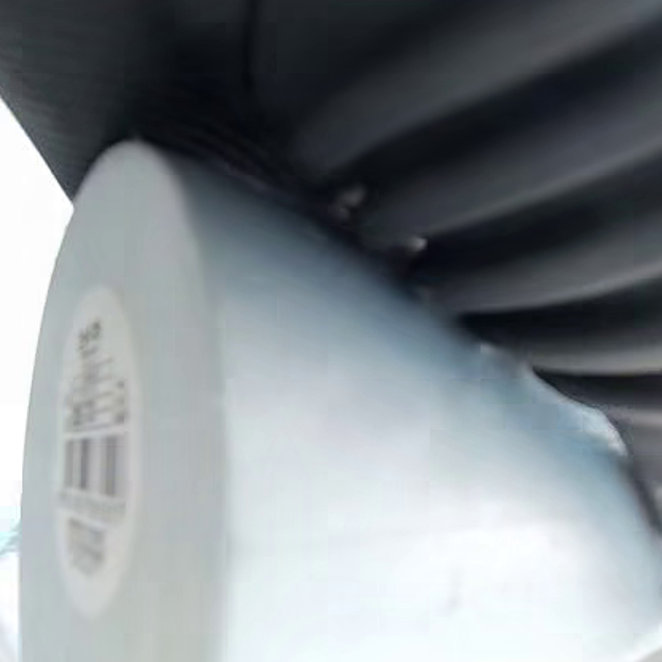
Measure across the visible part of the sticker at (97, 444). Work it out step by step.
True size ≈ 4.7 cm
Endpoints: (97, 288), (97, 613)
Apparent size = 613 - 288 = 325 px
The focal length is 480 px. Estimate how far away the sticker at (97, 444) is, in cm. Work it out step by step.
Depth = focal length * true size / apparent size = 480 * 4.7 / 325 = 6.9 cm
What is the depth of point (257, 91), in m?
0.06
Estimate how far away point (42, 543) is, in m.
0.09
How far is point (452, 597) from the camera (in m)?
0.06
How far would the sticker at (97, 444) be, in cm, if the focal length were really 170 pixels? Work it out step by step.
Depth = focal length * true size / apparent size = 170 * 4.7 / 325 = 2.5 cm
